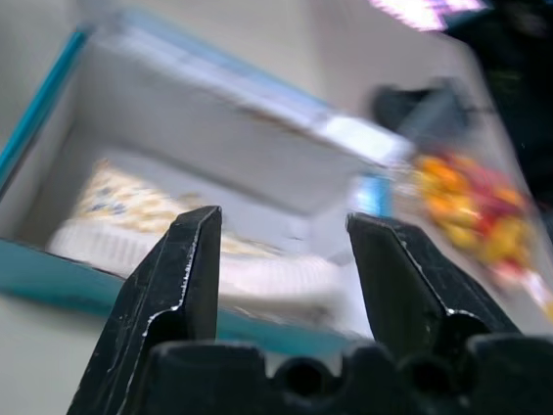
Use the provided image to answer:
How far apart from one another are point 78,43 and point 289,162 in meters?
0.15

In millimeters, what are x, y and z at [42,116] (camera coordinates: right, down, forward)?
(-116, -45, 186)

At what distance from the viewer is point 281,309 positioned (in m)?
0.22

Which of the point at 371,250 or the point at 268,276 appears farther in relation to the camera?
the point at 268,276

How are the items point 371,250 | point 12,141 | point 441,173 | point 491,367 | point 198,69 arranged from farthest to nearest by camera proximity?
point 441,173 → point 198,69 → point 12,141 → point 371,250 → point 491,367

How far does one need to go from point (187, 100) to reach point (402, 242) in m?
0.20

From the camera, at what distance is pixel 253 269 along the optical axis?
0.22 meters

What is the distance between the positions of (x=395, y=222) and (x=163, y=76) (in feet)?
0.64

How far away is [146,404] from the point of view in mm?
52

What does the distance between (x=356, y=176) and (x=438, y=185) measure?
0.18 metres

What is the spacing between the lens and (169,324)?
61mm

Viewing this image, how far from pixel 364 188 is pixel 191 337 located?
22.7 centimetres

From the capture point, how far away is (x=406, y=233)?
82mm

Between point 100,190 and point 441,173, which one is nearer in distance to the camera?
point 100,190

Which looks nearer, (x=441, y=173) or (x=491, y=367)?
(x=491, y=367)

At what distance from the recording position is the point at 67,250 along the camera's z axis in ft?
0.60

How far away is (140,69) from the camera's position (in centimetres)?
23.2

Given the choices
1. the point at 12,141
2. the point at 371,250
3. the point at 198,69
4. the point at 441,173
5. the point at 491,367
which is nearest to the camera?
the point at 491,367

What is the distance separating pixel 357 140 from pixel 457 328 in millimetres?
216

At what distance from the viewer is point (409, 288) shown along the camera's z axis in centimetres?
7.2

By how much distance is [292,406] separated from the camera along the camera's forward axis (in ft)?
0.17

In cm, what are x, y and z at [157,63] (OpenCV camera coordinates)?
(-7.2, -8.7, 22.9)

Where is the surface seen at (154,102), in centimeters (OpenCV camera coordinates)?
(-8.0, -6.9, 24.9)
